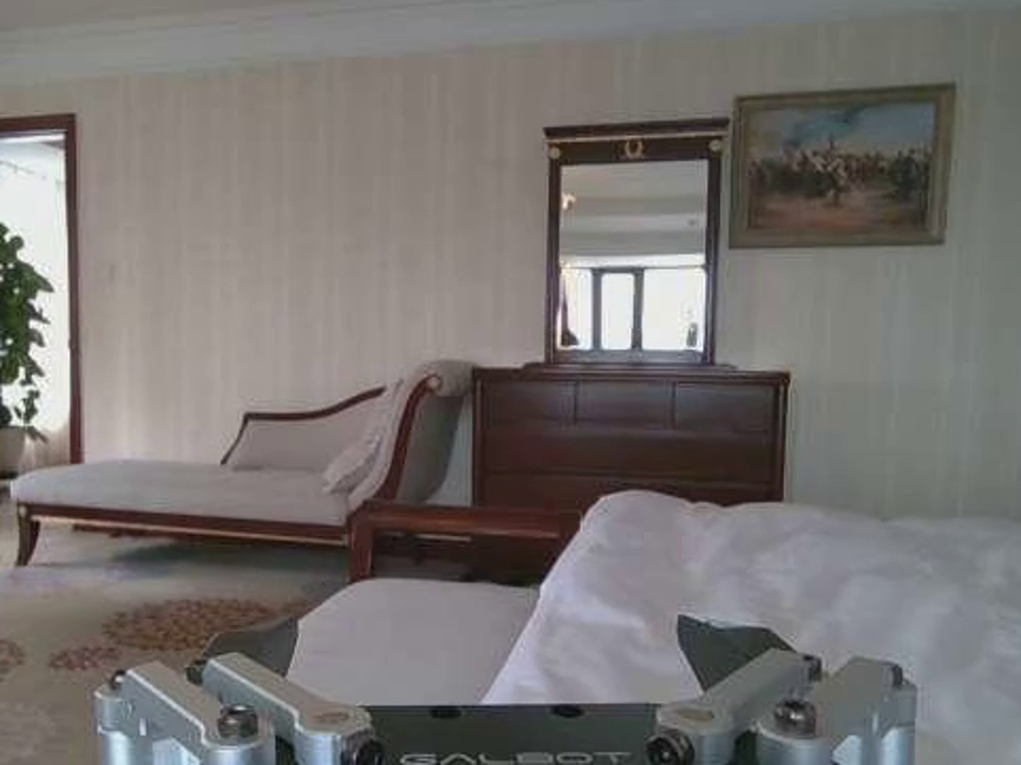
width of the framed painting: 0.80 m
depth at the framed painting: 3.33 m
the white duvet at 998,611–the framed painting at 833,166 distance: 2.91 m
